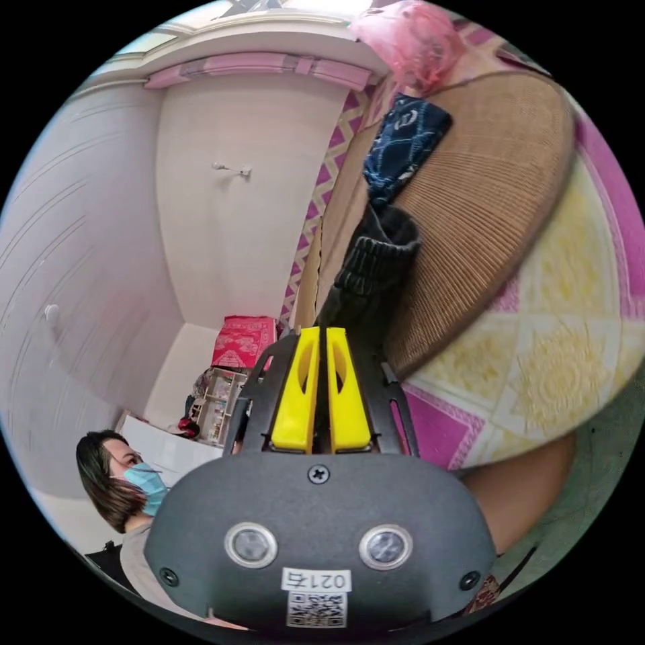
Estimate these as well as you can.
1. Could you tell me how far apart the spot at pixel 197,345 and the spot at pixel 227,350 really are?
3.4 feet
2. Where along the depth axis is the spot at pixel 195,206, counting from the camera?
6.2 feet
3. please estimate depth for the spot at pixel 242,214
6.8 feet
4. I'd like the distance from the camera to the spot at pixel 234,337.
11.0 feet
